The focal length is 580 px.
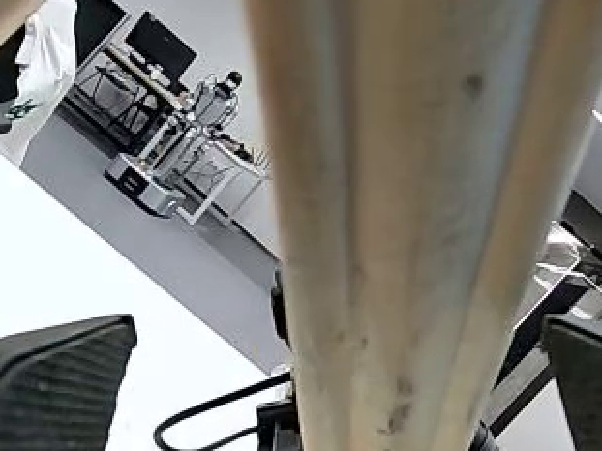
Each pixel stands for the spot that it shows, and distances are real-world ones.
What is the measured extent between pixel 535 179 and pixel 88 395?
2.58 inches

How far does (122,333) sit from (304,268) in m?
0.035

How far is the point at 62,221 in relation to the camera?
0.762 metres

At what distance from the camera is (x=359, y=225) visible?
0.073 meters

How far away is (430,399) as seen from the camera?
10.3 centimetres

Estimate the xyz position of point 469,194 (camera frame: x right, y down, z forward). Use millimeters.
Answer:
(19, -3, 67)

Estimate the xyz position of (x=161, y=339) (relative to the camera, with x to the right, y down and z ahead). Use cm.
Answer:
(-15.5, 12.9, 65.3)

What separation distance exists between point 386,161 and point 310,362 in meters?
0.045

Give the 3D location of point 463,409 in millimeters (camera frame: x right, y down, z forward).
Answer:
(31, 35, 108)

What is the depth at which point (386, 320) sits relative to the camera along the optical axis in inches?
3.40

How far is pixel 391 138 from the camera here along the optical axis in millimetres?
60

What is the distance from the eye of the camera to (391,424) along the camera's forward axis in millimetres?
108

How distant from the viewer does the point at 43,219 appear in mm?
726

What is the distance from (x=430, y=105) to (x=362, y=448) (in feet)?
0.268

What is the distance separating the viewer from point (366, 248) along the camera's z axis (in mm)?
76

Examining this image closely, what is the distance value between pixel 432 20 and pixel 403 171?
1.8 centimetres

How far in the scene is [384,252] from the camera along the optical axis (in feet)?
0.251

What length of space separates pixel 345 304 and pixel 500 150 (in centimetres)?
3.4
